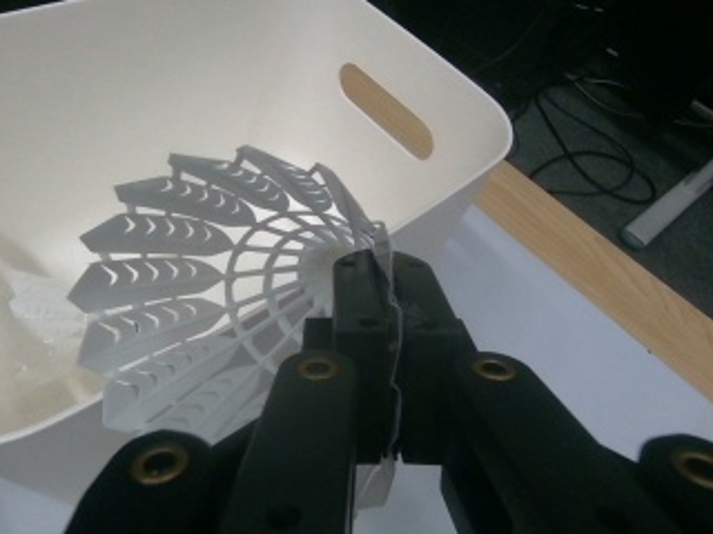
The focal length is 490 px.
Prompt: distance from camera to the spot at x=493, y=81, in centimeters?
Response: 151.2 cm

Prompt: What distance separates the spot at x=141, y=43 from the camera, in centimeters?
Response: 25.1 cm

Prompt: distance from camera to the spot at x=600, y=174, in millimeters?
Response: 1501 mm

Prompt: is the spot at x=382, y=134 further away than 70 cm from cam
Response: no

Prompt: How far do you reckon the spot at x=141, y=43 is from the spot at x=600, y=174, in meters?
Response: 1.519 m

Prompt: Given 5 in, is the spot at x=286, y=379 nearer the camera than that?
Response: yes

